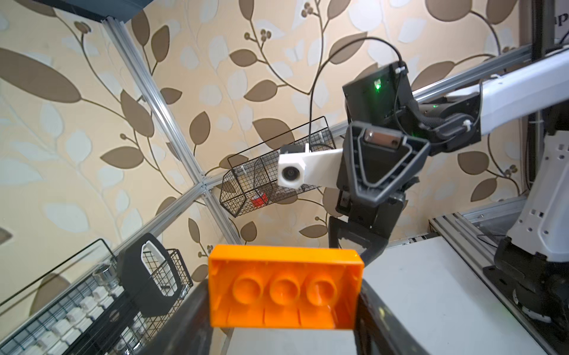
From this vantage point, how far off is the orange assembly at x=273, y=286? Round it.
0.08 m
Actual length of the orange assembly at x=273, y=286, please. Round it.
0.06 m
